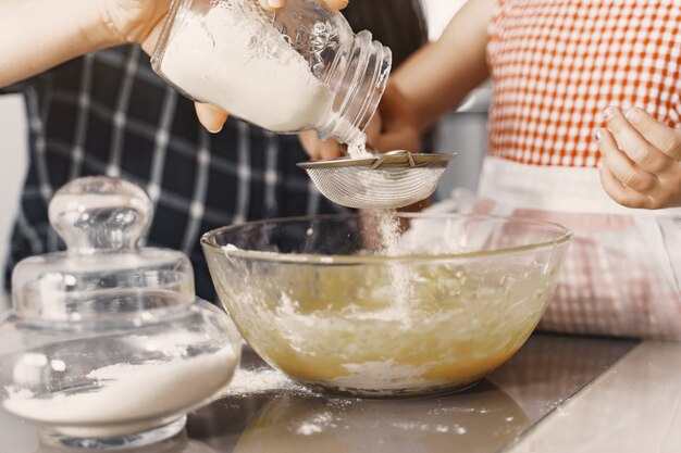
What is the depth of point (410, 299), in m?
0.626
